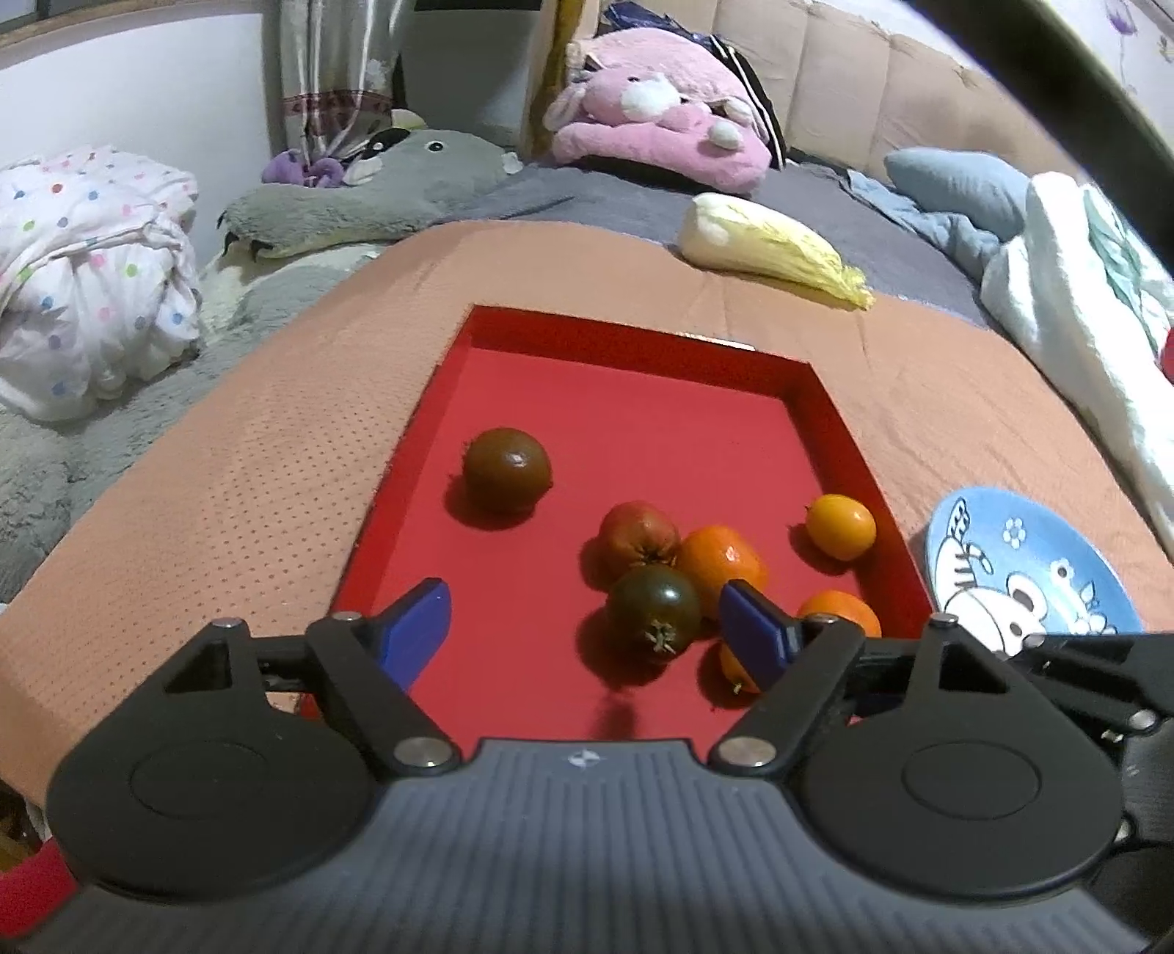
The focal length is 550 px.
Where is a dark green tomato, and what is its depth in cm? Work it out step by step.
Pixel: (654, 606)
Opposite edges: (622, 575), (690, 643)
Size in pixels = √((690 − 622)² + (643 − 575)²) = 96 px
Real size ≈ 3.5 cm
Depth = focal length × real size / size in pixels = 550 × 3.5 / 96 = 20.1 cm
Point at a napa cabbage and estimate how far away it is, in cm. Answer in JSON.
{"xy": [771, 246], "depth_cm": 51.6}
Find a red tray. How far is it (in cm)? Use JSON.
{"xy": [830, 412], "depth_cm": 32.5}
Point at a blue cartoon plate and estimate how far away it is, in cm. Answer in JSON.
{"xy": [1028, 580], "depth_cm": 27.0}
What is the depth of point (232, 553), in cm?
21.2
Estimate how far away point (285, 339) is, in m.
0.348
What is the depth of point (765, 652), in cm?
11.3
